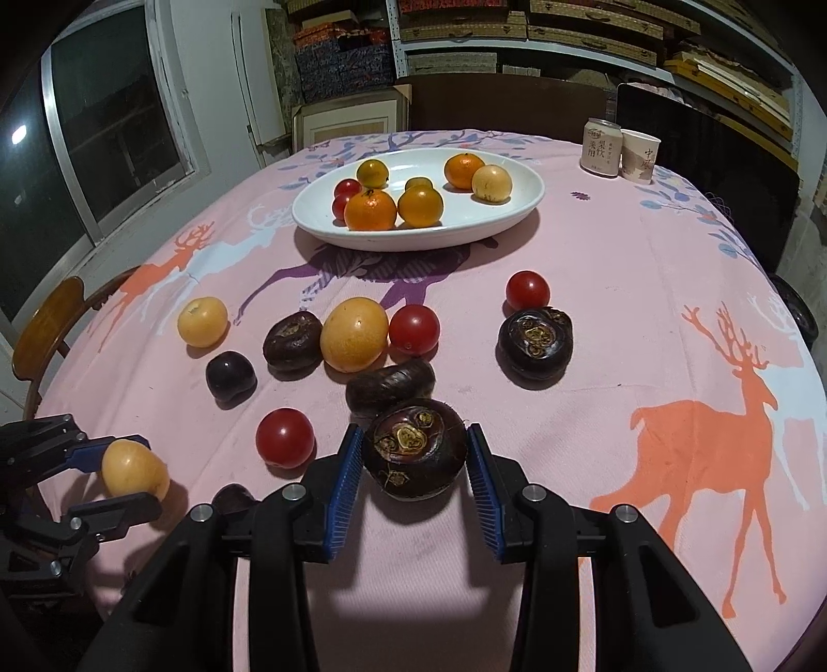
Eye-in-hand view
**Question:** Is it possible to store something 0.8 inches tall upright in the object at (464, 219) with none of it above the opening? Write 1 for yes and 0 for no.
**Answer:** 1

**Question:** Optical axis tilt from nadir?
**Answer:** 44°

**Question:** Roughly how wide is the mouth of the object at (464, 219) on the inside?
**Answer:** 9.9 inches

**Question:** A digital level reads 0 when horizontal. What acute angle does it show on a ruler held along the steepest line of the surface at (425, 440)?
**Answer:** 8°

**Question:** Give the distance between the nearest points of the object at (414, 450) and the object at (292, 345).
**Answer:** 3.0 inches

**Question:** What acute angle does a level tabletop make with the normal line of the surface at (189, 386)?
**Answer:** 90°

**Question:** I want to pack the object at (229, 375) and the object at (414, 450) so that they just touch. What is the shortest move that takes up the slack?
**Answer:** 4.0 inches

